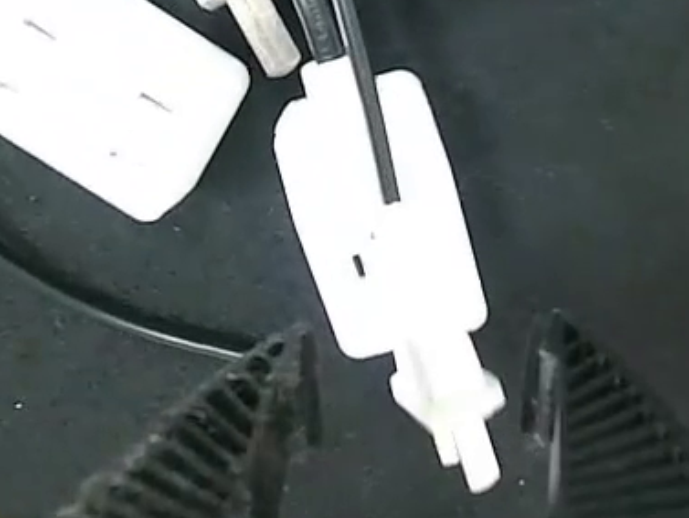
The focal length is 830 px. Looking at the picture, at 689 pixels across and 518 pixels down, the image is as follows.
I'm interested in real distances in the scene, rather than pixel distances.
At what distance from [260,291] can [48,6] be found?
0.073m

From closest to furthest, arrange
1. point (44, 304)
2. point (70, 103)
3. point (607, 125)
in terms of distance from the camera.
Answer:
point (70, 103)
point (607, 125)
point (44, 304)

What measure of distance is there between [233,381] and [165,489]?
23mm

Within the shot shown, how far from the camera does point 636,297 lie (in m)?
0.175

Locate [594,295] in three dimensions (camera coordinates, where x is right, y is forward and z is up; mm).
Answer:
(54, 176, -8)

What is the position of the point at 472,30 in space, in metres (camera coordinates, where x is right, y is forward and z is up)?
(0.024, 0.152, 0.042)

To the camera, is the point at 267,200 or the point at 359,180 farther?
the point at 267,200

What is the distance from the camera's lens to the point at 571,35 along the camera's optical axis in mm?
151

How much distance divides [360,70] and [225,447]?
0.066 m

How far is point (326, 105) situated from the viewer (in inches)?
5.54

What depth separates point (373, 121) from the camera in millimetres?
139

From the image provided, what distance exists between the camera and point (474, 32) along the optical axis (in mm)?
152

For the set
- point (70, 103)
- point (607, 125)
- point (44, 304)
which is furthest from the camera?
point (44, 304)

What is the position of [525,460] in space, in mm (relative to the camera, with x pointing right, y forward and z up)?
(44, 199, -48)

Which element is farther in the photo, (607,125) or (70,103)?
(607,125)

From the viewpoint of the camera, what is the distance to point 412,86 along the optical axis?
0.148 m

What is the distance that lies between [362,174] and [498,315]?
5.4cm

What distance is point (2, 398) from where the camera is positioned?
0.654ft

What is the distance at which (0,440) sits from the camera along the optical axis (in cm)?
20.6

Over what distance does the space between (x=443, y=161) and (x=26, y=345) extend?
4.16 inches

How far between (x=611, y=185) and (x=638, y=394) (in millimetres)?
66

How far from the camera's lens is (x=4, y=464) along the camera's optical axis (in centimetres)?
21.0
